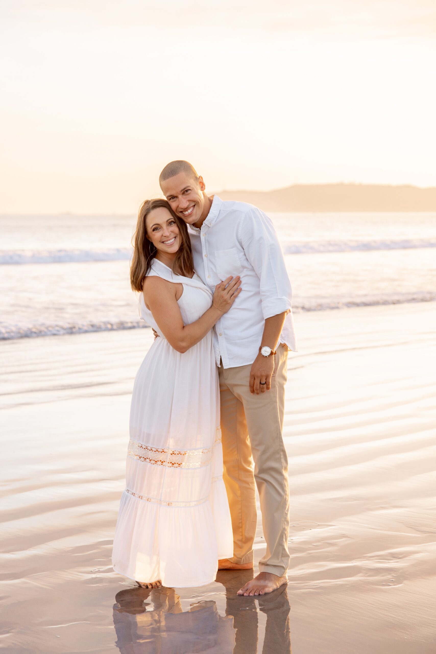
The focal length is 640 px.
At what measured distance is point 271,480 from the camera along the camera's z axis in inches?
119

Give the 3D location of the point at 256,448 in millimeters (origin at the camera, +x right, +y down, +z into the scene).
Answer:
(180, 572, 3039)

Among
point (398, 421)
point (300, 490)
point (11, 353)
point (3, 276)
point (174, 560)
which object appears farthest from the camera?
point (3, 276)

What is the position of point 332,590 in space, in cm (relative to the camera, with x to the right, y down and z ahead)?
(51, 116, 284)

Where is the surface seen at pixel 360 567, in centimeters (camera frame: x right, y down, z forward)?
(67, 112, 301)

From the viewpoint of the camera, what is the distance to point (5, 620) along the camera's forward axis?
2.63 meters

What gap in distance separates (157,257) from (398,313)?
8.59m

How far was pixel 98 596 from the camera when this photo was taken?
2.86 m

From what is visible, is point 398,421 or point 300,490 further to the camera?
point 398,421

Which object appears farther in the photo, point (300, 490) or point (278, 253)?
point (300, 490)

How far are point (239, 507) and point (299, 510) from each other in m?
0.51

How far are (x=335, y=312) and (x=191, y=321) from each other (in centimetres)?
865

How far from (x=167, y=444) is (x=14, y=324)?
7.48 metres

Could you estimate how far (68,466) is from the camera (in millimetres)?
4238

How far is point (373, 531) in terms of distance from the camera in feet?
11.0

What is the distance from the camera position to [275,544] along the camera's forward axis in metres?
2.98

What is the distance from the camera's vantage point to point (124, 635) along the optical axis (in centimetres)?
256

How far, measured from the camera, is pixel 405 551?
10.2 ft

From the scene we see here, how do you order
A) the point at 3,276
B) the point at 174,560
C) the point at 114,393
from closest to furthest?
the point at 174,560 → the point at 114,393 → the point at 3,276

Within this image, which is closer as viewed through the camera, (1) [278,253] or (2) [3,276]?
(1) [278,253]

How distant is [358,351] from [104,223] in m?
56.1

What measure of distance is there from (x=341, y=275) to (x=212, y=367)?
46.9ft

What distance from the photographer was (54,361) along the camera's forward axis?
294 inches
